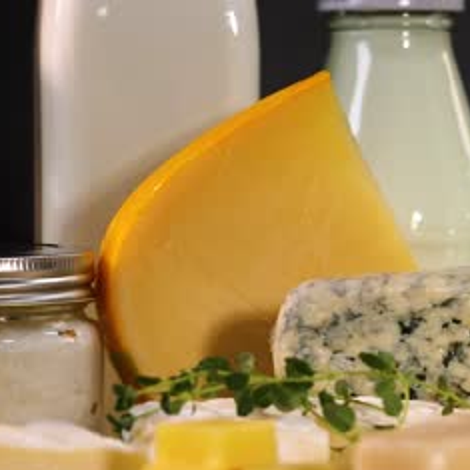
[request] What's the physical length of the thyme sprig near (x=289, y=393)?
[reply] 10.3 cm
